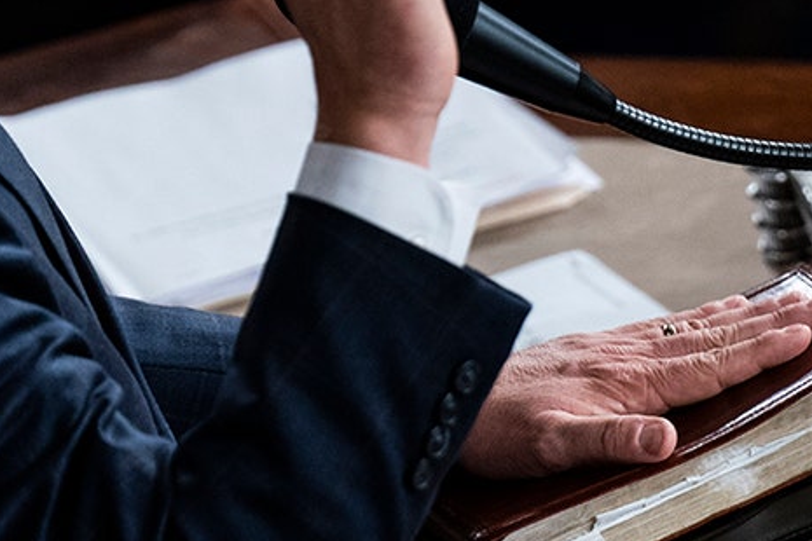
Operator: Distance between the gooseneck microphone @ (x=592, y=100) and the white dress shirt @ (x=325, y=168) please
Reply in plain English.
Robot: It comes to 0.15 metres.
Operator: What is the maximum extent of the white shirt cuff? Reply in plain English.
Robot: I'd put the white shirt cuff at 0.07 metres.
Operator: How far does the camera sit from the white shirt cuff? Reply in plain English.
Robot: The camera is 1.42 metres from the white shirt cuff.
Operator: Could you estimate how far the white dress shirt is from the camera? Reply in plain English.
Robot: Approximately 1.42 metres.
